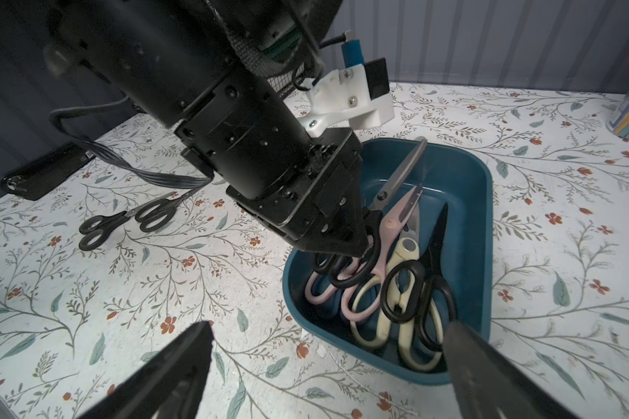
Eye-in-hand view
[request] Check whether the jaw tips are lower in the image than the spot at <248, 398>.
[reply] no
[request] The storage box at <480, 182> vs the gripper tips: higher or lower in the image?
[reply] higher
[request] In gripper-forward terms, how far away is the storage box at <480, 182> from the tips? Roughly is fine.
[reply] 0.20 metres
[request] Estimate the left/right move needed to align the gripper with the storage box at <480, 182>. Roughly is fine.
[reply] 0.17 metres to the right
